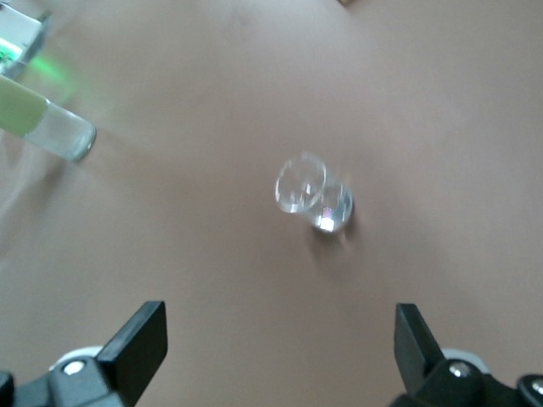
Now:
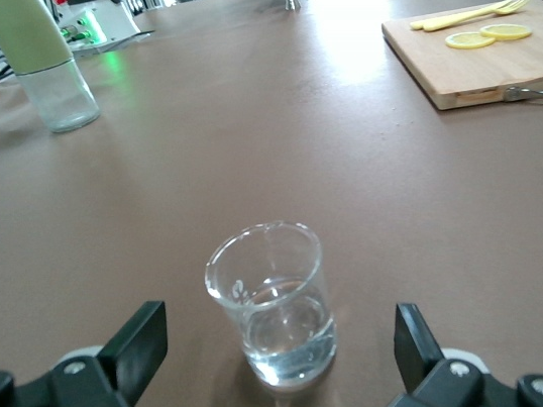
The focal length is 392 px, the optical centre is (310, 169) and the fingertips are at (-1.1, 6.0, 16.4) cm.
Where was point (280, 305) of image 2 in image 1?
[319, 196]
